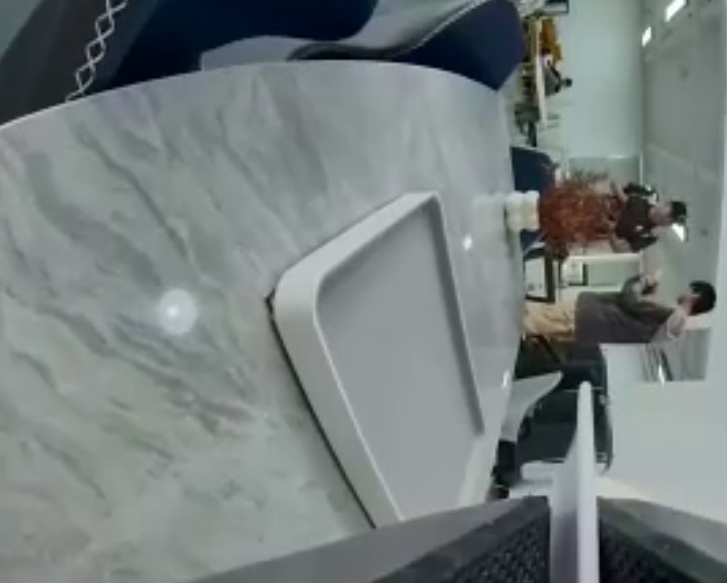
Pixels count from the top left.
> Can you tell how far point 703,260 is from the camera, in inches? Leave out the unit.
133.7
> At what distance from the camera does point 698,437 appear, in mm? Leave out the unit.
2747
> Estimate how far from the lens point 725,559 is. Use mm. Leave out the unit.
46
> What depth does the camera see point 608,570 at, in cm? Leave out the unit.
7.3
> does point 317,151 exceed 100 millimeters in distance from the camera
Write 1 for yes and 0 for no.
1
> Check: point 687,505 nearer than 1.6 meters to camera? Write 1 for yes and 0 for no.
0
